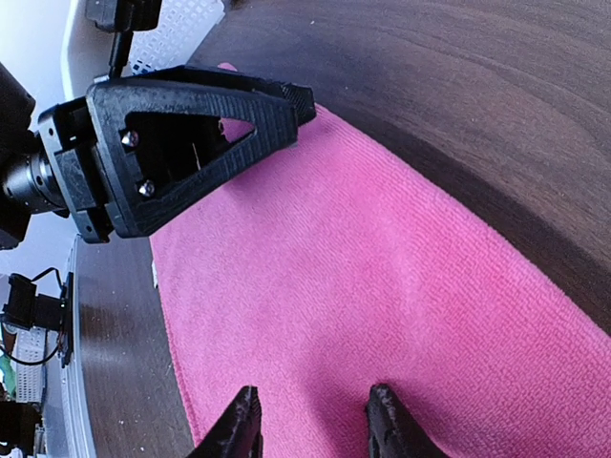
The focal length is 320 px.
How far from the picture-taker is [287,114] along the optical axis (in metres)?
0.110

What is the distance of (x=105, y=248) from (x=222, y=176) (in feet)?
1.185

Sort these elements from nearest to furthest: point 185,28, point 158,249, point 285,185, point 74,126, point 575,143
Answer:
1. point 575,143
2. point 74,126
3. point 285,185
4. point 158,249
5. point 185,28

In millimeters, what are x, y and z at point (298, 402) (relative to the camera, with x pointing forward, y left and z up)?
(107, 4, -64)

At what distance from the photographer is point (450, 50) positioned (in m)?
0.122

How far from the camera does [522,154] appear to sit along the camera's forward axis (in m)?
0.091

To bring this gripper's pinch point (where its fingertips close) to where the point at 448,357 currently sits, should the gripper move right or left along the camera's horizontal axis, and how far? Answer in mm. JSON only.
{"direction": "right", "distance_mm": 37}

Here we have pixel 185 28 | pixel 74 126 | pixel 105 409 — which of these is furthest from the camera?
pixel 185 28

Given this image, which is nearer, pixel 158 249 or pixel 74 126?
pixel 74 126

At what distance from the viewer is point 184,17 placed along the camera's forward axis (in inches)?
12.98

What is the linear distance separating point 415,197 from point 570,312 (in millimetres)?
60

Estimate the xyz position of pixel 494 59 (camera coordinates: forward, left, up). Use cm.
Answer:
(10.6, -7.5, 6.9)

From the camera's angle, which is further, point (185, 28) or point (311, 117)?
point (185, 28)

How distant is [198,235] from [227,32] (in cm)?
27.9

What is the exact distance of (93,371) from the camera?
305 mm

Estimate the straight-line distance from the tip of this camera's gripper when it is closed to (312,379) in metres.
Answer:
0.015

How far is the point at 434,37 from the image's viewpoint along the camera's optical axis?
5.09 inches

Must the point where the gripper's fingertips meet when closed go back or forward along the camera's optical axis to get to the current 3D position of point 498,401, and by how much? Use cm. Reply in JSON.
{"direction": "back", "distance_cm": 2.4}

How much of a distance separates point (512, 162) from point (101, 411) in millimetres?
403

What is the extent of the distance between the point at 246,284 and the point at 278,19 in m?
0.235

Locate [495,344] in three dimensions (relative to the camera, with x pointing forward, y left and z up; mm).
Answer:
(74, -50, -32)

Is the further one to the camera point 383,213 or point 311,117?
point 311,117

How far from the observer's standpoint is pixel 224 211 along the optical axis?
0.173 meters

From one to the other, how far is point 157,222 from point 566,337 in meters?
0.145

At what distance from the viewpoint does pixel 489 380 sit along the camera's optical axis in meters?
0.072

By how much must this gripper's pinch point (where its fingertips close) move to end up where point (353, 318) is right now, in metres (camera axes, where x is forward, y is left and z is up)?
(0.014, -0.013, 0.024)

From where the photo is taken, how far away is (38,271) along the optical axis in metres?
0.587
